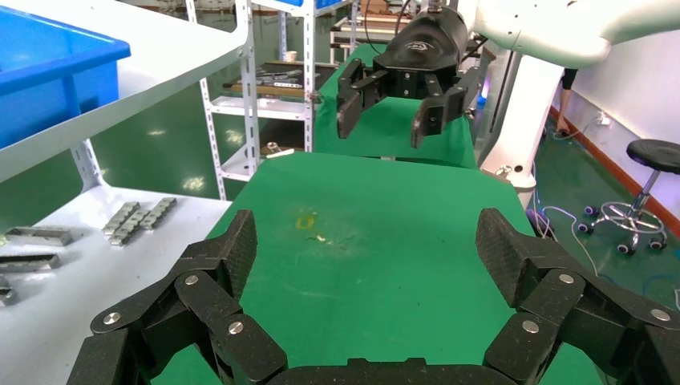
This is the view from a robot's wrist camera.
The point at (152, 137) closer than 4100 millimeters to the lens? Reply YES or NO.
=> YES
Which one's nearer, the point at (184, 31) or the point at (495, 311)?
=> point at (495, 311)
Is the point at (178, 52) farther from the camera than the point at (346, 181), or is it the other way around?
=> point at (346, 181)
